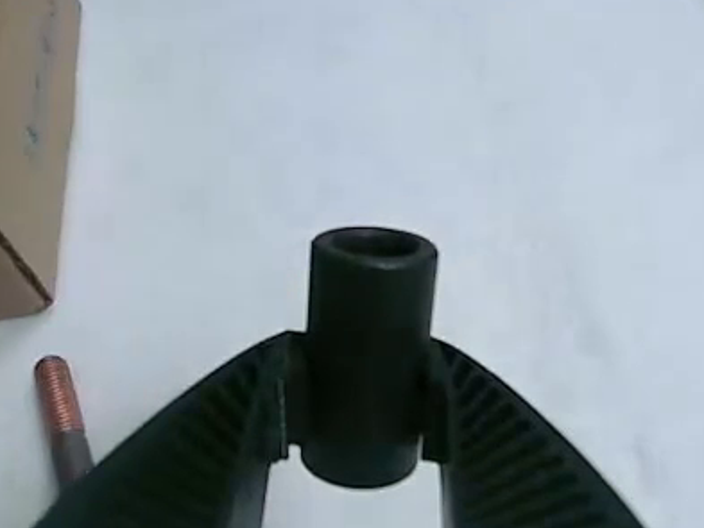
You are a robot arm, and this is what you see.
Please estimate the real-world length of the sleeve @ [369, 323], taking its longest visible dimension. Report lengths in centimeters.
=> Approx. 4.3 cm
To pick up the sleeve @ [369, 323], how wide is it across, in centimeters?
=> Approx. 2.4 cm
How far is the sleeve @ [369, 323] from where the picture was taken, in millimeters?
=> Approx. 125 mm
